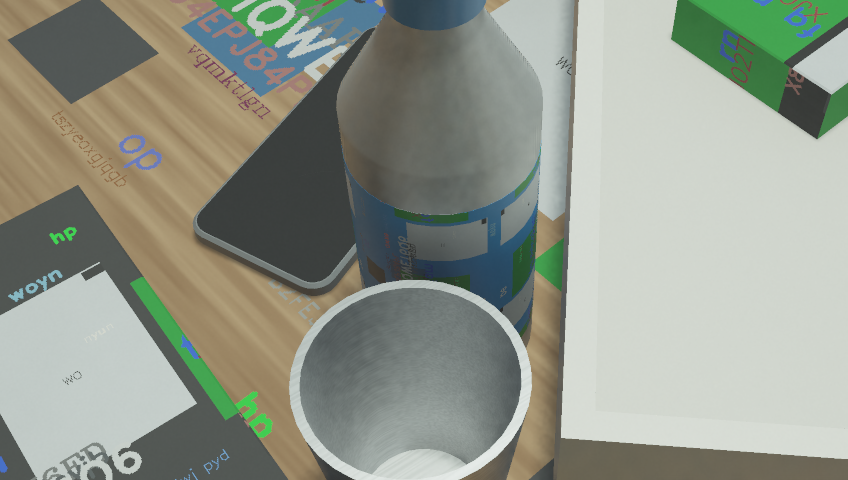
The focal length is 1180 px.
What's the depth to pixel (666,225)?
488 mm from the camera.
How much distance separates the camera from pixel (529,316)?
Looks like 444 mm.
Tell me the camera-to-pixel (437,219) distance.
Roughly 364 mm from the viewpoint.
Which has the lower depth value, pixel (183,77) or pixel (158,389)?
Should be pixel (158,389).
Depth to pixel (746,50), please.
Its depth is about 517 mm.
